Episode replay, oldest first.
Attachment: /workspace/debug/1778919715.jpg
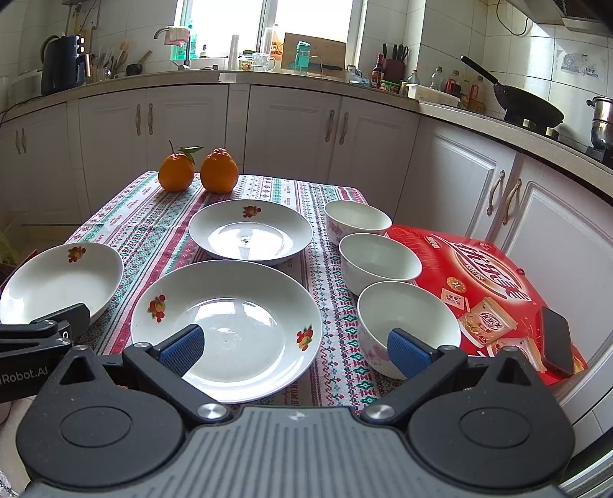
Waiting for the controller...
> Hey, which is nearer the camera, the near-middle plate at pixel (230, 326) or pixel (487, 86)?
near-middle plate at pixel (230, 326)
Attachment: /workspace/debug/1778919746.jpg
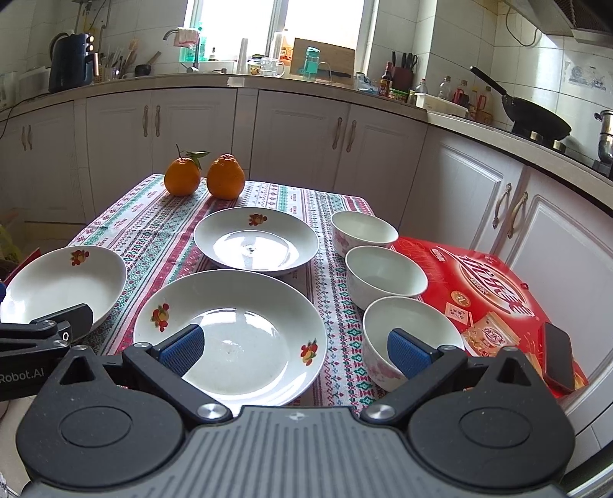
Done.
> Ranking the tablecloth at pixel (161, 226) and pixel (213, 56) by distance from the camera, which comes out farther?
pixel (213, 56)
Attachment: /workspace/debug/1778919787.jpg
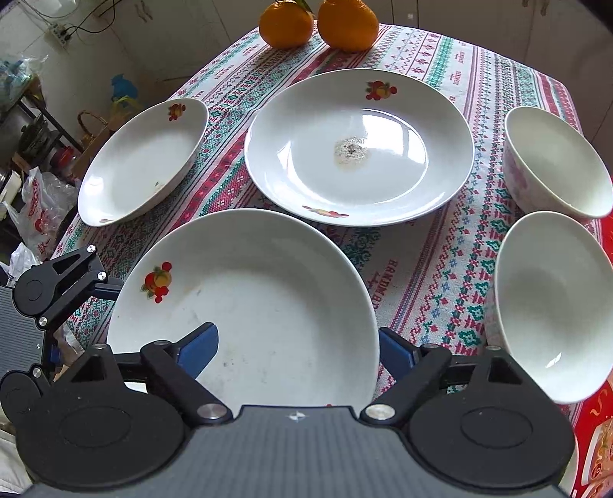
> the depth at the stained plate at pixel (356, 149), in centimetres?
22
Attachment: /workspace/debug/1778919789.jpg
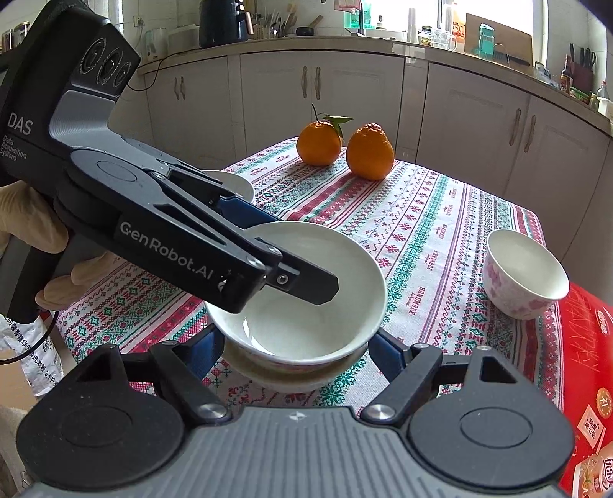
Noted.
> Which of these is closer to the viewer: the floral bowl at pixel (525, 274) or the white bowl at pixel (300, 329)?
white bowl
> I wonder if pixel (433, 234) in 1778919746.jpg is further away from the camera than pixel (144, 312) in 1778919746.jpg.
Yes.
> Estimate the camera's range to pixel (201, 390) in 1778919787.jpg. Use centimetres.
6
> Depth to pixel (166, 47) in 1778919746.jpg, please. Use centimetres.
115
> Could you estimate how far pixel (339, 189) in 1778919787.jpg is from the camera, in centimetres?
21
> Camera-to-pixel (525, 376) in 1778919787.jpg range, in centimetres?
6
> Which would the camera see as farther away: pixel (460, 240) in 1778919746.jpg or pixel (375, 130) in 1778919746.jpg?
pixel (375, 130) in 1778919746.jpg
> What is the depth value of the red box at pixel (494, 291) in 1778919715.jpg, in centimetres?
42
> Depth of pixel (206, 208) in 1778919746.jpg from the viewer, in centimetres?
52
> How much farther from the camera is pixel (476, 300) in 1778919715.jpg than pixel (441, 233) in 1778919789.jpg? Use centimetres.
6
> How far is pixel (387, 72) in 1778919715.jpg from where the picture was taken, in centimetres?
127
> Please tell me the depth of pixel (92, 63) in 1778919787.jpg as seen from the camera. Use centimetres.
103
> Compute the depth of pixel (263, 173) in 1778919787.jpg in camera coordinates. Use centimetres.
20
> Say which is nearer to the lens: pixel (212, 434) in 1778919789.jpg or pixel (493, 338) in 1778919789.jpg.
pixel (212, 434) in 1778919789.jpg
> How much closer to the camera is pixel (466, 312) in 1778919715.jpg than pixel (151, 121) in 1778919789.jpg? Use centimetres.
121
